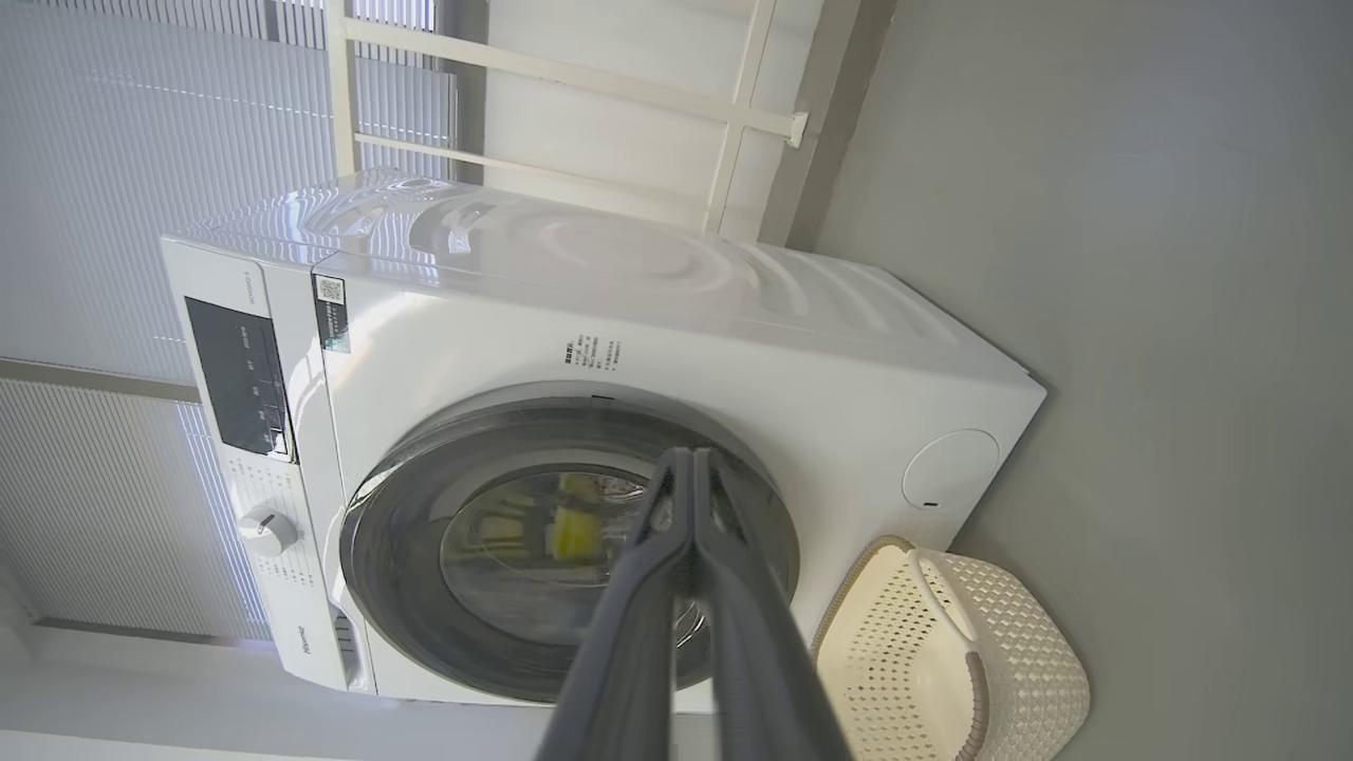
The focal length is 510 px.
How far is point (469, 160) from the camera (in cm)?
104.4
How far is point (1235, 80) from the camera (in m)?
0.363
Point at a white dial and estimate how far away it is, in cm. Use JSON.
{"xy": [265, 526], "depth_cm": 49.4}
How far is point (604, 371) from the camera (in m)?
0.438
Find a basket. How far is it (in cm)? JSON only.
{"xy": [951, 672], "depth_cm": 59.0}
